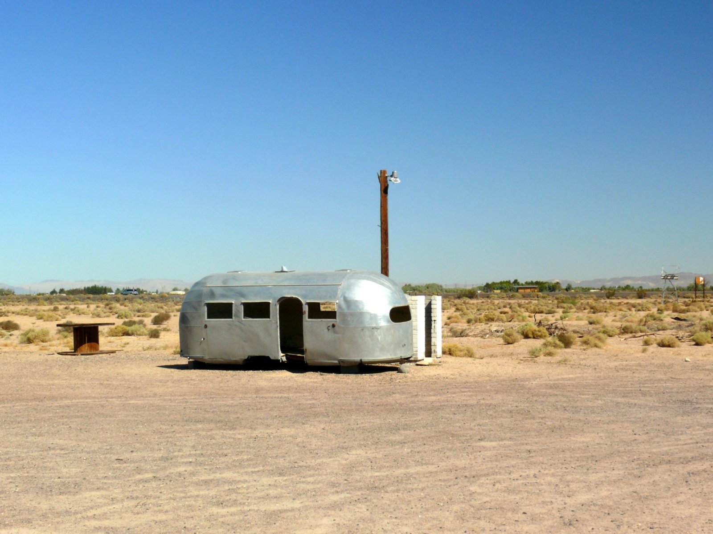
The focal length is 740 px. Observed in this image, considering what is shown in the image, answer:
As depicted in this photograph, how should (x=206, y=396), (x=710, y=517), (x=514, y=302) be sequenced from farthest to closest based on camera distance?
(x=514, y=302)
(x=206, y=396)
(x=710, y=517)

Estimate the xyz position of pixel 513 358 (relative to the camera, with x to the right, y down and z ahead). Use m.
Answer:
(4.63, 2.70, 21.81)

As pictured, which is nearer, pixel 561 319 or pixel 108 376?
pixel 108 376

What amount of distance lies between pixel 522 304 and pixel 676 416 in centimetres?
5490

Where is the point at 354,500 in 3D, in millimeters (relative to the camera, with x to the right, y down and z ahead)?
(-15, 2222, 7039)

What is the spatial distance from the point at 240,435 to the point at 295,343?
1033cm

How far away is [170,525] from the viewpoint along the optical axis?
6.37m

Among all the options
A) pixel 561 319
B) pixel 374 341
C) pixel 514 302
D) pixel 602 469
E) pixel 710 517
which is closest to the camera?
pixel 710 517

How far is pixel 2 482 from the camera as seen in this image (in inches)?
308

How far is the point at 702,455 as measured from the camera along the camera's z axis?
28.6ft

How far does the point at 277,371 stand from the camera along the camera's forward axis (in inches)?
697

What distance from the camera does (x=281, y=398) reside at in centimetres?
1359

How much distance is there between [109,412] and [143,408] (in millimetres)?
592

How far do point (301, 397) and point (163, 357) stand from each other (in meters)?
10.0

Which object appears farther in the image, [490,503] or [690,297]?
[690,297]

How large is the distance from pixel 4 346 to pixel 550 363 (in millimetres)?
20371

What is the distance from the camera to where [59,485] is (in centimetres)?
769

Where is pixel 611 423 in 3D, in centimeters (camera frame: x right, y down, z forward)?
(373, 229, 1084)

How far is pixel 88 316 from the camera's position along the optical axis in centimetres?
5225

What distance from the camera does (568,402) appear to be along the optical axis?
12.8 metres

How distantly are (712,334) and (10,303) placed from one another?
2889 inches

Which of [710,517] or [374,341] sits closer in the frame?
[710,517]

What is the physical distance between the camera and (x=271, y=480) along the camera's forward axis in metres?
7.79
